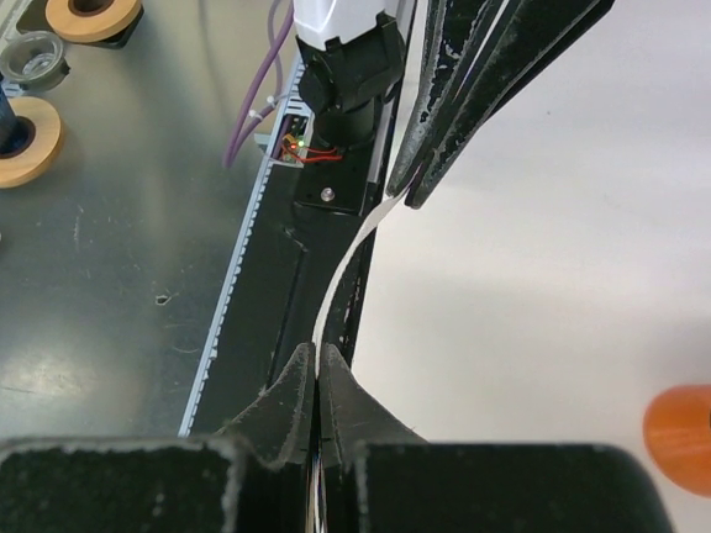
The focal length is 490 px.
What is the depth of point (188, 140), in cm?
55.4
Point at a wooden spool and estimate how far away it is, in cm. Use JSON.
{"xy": [95, 25], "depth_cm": 58.8}
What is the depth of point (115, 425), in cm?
44.3
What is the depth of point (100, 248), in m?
0.512
